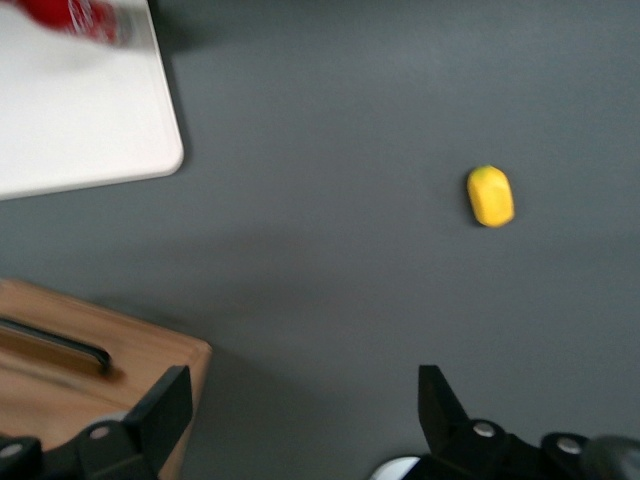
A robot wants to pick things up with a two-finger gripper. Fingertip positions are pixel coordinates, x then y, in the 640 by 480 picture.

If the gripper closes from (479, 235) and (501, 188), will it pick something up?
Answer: No

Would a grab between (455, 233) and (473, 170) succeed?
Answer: No

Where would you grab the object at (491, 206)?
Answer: [[481, 225], [494, 161]]

